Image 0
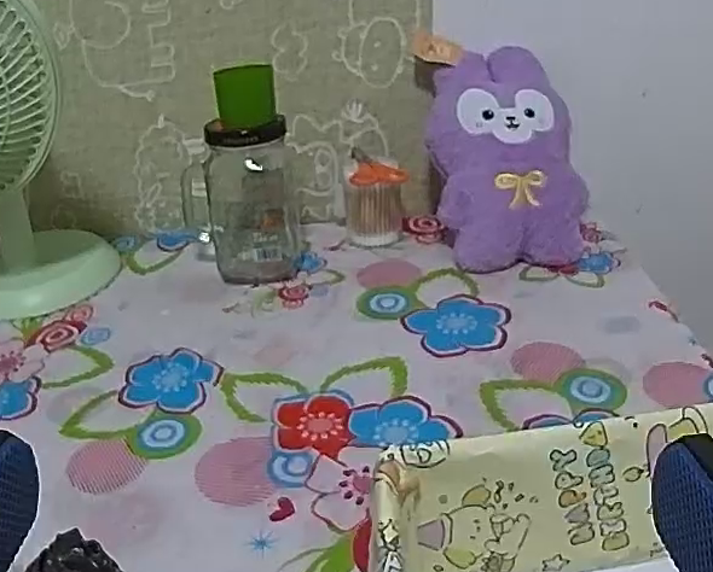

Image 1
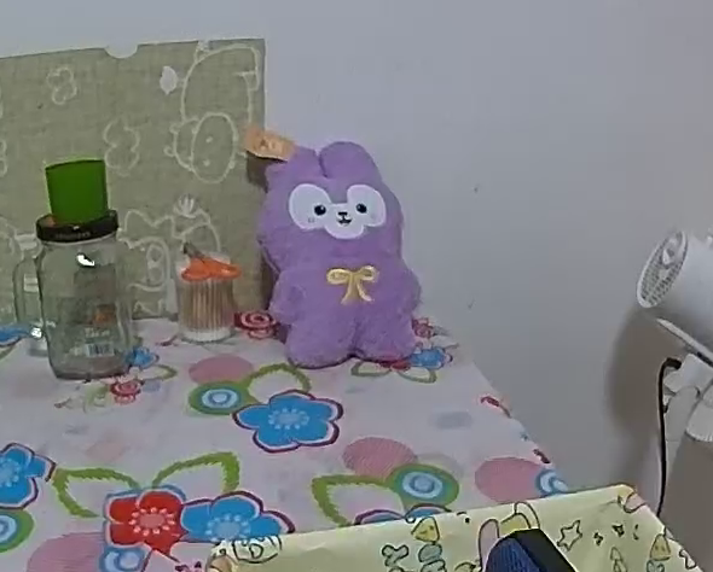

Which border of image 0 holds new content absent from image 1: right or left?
left

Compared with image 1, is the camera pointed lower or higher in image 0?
lower

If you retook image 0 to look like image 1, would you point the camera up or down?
up

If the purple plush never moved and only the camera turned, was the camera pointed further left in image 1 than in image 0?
no

